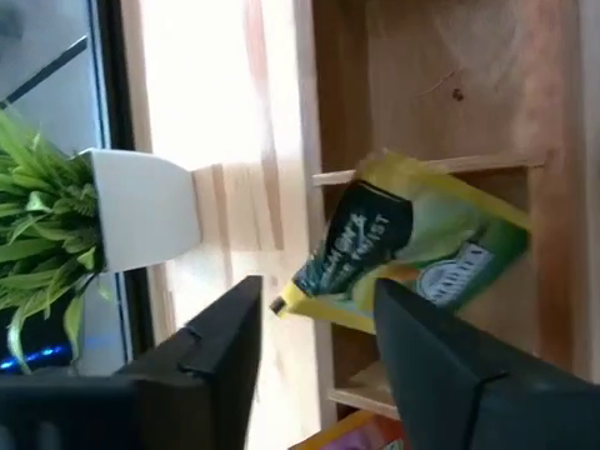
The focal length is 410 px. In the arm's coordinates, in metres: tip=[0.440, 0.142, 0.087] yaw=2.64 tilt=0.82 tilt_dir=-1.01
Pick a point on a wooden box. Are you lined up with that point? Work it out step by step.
Wooden box: at (450, 113)
Spot straight below the gripper: (357, 293)
Error right in the image ≈ 0.009 m
Error up in the image ≈ 0.062 m
Image right, in the arm's axes = (cos(yaw), sin(yaw)) = (cos(2.64), sin(2.64)) = (-0.877, 0.481)
Image up, in the arm's axes = (-sin(yaw), cos(yaw)) = (-0.481, -0.877)
Move = error right × image right + error up × image up = 0.009 × (-0.877, 0.481) + 0.062 × (-0.481, -0.877) = (-0.038, -0.050) m
New position = tip + move = (0.440, 0.142) + (-0.038, -0.050) = (0.402, 0.092) m
Length of the move = √((-0.038)² + (-0.050)²) = 0.063 m
Lined up (within 0.02 m)? 0.063 ≥ 0.02, so no
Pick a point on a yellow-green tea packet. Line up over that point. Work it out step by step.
Yellow-green tea packet: at (411, 255)
Spot straight below the gripper: (357, 293)
Error right in the image ≈ 0.011 m
Error up in the image ≈ 0.012 m
Image right, in the arm's axes = (cos(yaw), sin(yaw)) = (cos(2.64), sin(2.64)) = (-0.877, 0.481)
Image up, in the arm's axes = (-sin(yaw), cos(yaw)) = (-0.481, -0.877)
Move = error right × image right + error up × image up = 0.011 × (-0.877, 0.481) + 0.012 × (-0.481, -0.877) = (-0.015, -0.005) m
New position = tip + move = (0.440, 0.142) + (-0.015, -0.005) = (0.425, 0.137) m
Length of the move = √((-0.015)² + (-0.005)²) = 0.016 m
Lined up to begin with (within 0.02 m)? 0.016 < 0.02, so yes
